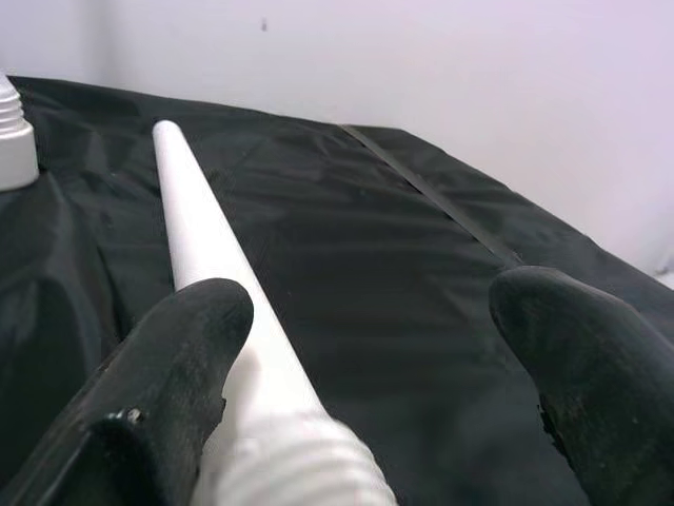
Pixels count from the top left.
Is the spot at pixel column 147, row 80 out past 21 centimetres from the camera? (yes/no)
yes
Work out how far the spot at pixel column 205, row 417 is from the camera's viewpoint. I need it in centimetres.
7.9 centimetres from the camera.
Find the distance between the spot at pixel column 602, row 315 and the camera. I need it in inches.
2.8 inches, roughly.
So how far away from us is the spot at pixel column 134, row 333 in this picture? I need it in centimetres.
Around 7.0 centimetres.
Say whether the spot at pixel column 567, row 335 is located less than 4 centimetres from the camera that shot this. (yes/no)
no
